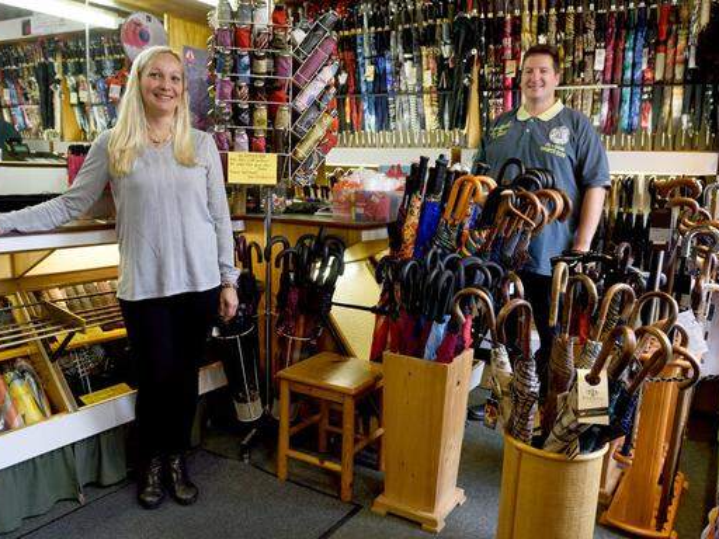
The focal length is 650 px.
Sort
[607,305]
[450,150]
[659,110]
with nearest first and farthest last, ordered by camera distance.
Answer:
[607,305] → [659,110] → [450,150]

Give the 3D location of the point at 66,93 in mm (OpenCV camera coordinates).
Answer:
(-2618, -1576, 5791)

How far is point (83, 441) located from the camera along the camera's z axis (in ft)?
8.50

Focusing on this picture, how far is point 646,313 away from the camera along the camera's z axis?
84.6 inches

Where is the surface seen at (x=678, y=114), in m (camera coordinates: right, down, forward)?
(2.08, -1.01, 4.18)

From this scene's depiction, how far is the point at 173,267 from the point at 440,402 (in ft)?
3.60

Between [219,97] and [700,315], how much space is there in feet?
7.28

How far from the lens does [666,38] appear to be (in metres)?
4.16

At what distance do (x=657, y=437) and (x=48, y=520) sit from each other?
2.32m

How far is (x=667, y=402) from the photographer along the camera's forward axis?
93.4 inches

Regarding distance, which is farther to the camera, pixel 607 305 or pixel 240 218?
pixel 240 218

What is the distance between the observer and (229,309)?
8.79 feet

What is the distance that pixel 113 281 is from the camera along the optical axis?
3.03m

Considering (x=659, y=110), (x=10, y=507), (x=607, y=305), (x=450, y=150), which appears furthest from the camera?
(x=450, y=150)

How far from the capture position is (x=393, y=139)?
5.36 meters

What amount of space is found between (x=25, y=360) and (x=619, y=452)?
99.8 inches

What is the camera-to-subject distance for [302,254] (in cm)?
272

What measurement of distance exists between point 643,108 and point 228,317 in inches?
124

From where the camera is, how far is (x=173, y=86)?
93.4 inches

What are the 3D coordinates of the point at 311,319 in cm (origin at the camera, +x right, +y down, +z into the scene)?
(-21, 22, 282)

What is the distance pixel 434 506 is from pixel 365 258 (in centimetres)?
138

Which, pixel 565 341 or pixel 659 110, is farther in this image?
pixel 659 110

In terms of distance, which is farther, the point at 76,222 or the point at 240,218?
the point at 240,218
